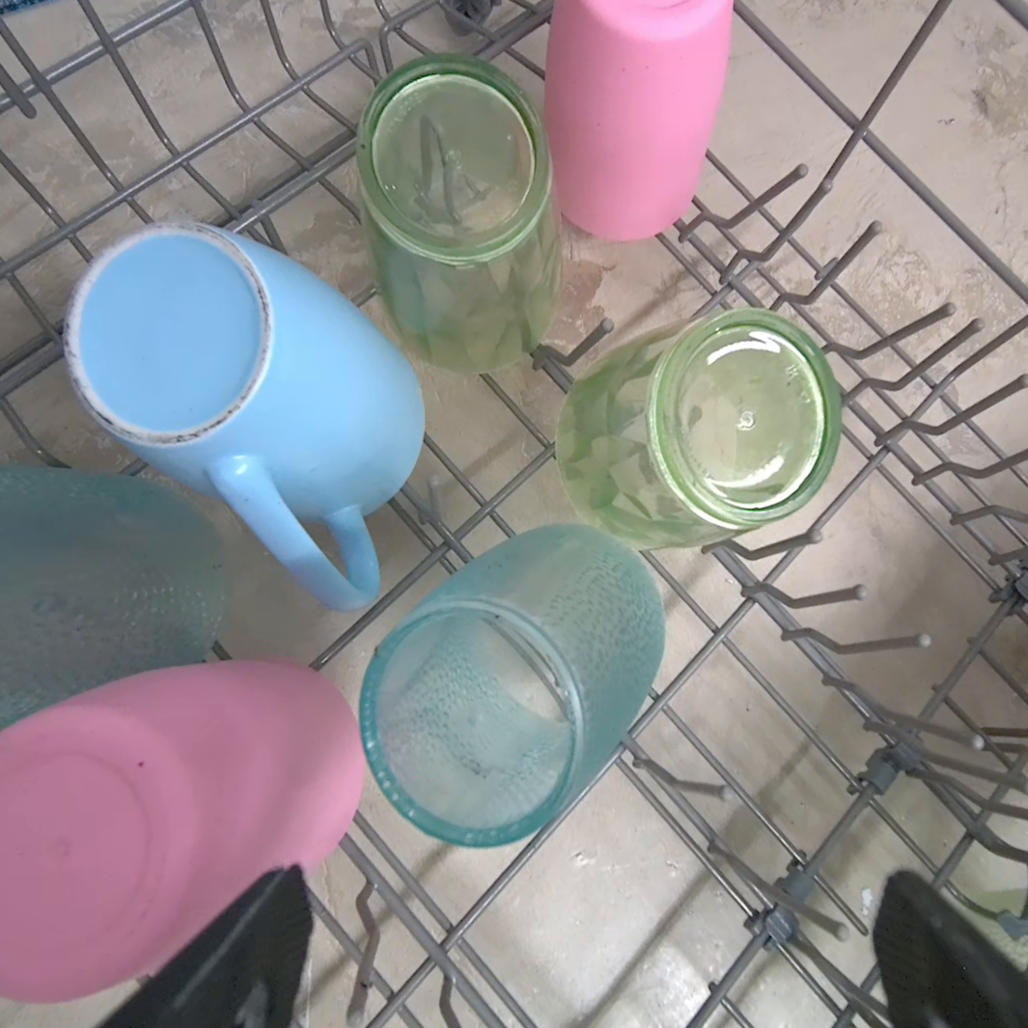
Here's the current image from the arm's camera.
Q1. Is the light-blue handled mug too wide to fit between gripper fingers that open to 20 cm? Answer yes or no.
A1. No.

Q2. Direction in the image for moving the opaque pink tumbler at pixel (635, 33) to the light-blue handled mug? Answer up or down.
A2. Down.

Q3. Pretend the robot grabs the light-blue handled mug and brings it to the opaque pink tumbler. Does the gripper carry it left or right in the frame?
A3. Right.

